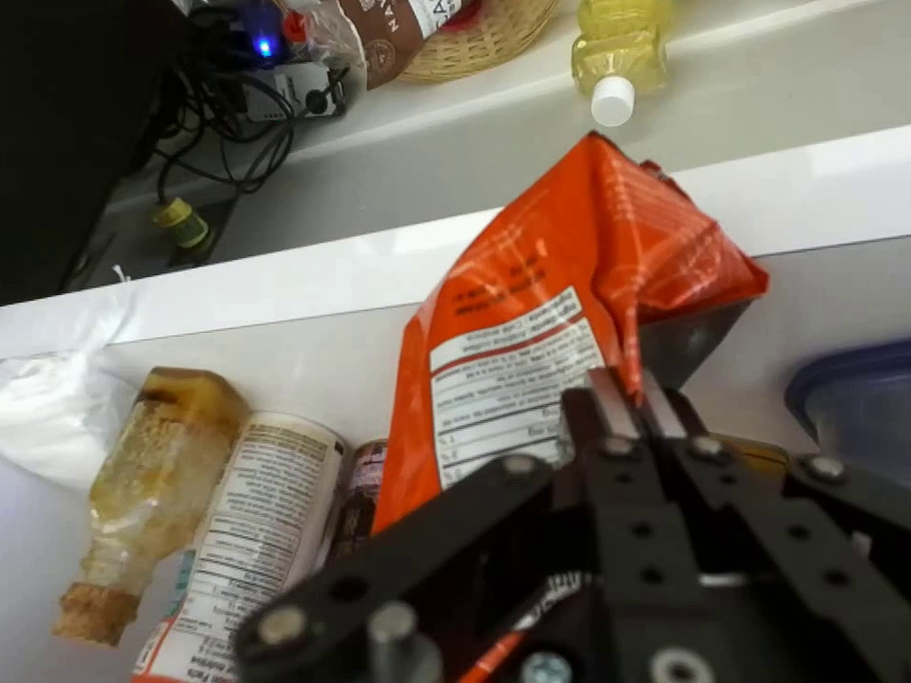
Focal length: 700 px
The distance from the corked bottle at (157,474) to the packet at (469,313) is 0.200 meters.
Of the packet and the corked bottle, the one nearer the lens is the packet.
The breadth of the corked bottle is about 0.049 meters.
